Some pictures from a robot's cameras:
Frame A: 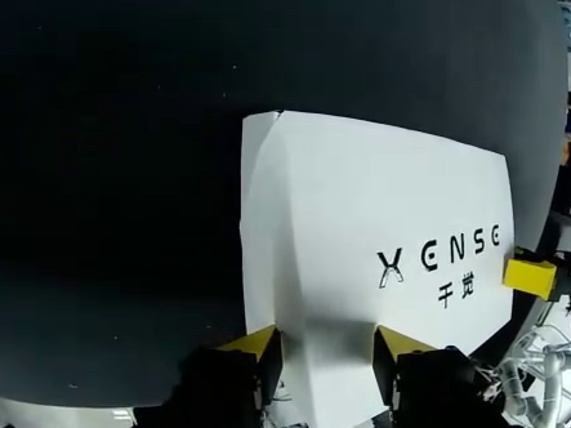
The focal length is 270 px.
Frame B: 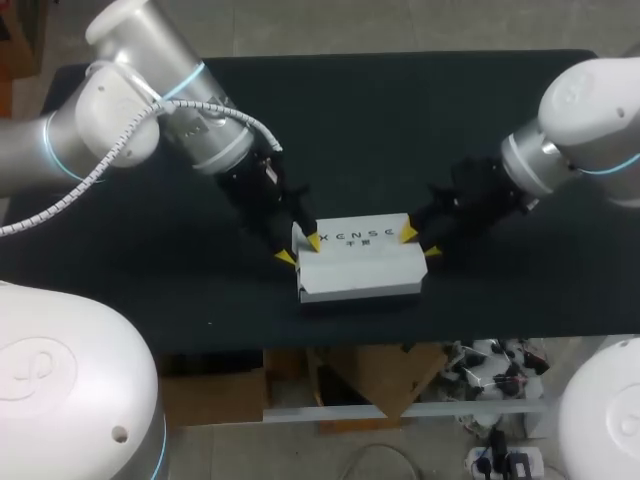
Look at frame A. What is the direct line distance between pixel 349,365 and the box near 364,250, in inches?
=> 1.9 inches.
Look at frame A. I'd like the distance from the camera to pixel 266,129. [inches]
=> 3.9 inches.
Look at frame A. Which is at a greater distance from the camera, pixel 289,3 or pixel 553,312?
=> Pixel 553,312.
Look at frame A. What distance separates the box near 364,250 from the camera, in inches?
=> 4.0 inches.
